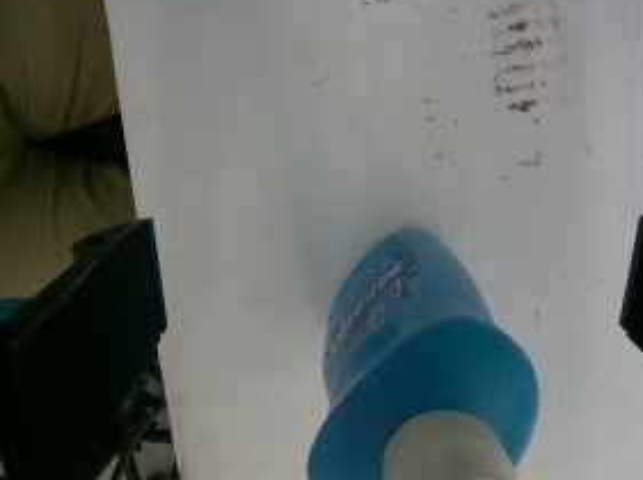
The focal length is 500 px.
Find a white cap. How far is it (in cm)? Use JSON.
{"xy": [445, 446], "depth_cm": 11.8}
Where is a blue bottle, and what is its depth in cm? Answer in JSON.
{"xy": [431, 382], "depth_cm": 13.8}
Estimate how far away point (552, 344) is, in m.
0.31
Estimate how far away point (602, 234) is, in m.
0.30
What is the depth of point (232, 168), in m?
0.30
